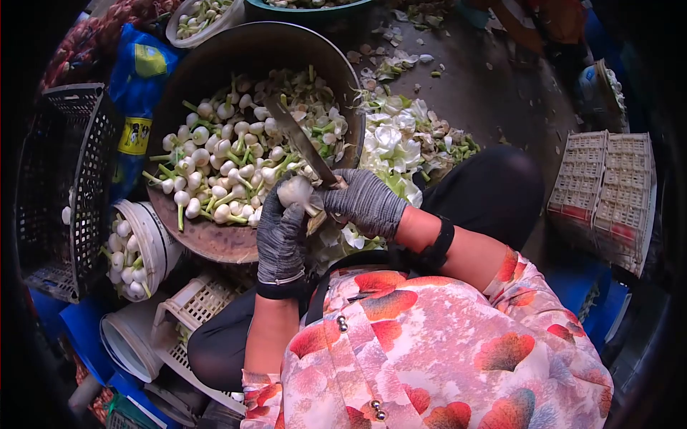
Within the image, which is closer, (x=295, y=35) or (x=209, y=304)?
(x=295, y=35)

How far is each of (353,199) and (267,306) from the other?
190mm

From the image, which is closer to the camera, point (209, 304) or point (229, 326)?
point (229, 326)

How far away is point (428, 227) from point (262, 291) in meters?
0.237

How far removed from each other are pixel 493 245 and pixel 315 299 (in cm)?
26.9

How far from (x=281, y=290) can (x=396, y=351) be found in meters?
0.178

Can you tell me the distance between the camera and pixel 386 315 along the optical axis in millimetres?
202

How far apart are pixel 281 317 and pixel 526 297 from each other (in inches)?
13.18

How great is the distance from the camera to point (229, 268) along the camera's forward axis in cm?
69.3

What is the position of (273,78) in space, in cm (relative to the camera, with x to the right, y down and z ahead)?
(-23.0, -45.5, 58.0)

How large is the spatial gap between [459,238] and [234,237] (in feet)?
1.818

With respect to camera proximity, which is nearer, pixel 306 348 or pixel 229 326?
pixel 306 348

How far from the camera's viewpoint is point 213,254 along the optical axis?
1.586ft

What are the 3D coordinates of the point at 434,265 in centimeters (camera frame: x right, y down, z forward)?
(11.6, 6.1, 26.7)

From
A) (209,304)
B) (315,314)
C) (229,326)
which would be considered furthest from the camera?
(209,304)

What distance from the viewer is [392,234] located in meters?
0.270

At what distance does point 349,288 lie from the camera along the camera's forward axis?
0.970 ft

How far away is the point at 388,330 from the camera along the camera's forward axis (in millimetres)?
188

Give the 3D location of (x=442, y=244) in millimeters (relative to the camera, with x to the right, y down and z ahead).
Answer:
(123, 32, 258)

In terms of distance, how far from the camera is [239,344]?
30.7 centimetres

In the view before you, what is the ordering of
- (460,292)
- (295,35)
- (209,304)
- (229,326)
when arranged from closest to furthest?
(460,292), (229,326), (295,35), (209,304)

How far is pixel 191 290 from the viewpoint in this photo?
524 mm

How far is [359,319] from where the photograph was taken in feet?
0.686
